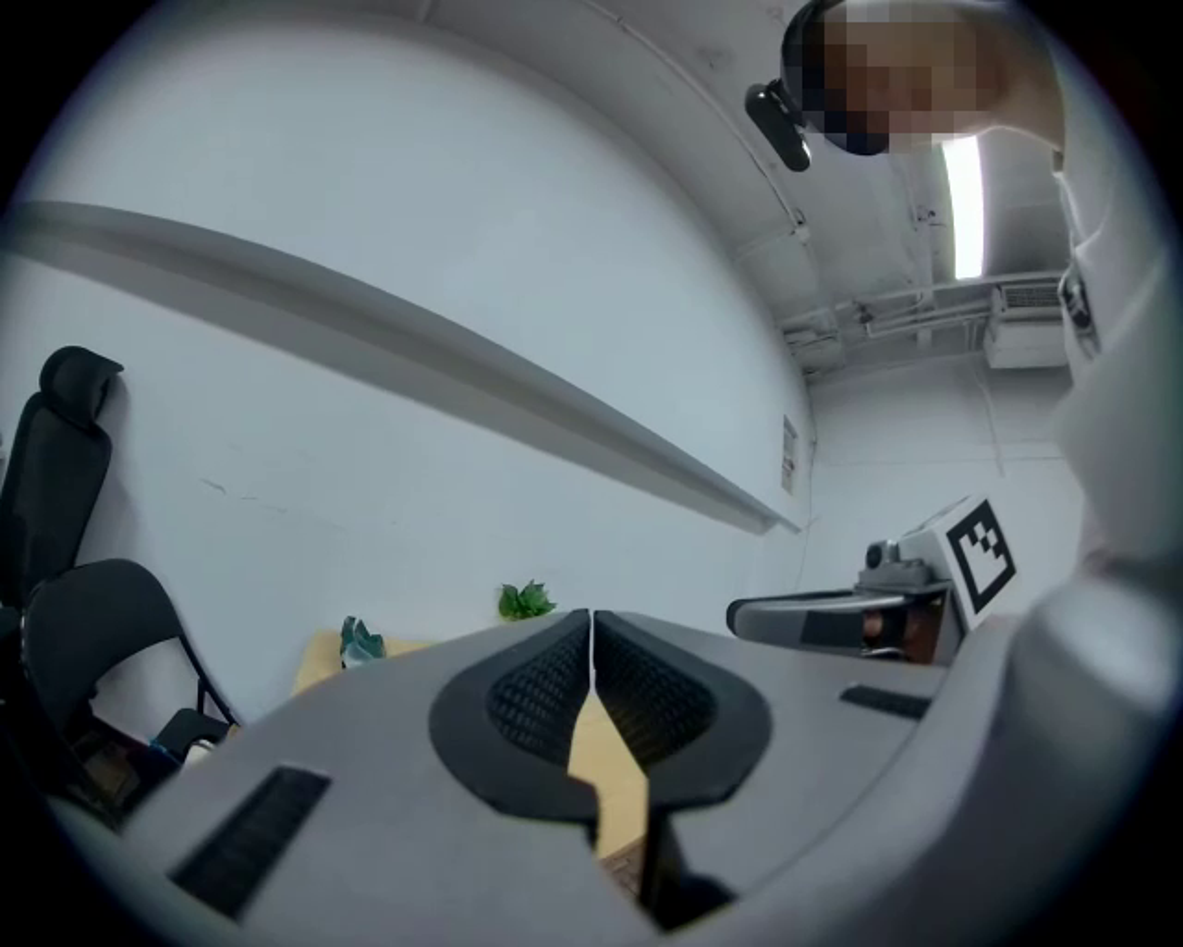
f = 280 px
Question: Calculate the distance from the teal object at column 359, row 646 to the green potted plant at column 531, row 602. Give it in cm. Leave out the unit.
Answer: 48.0

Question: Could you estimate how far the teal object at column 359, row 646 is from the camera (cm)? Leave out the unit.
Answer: 37.6

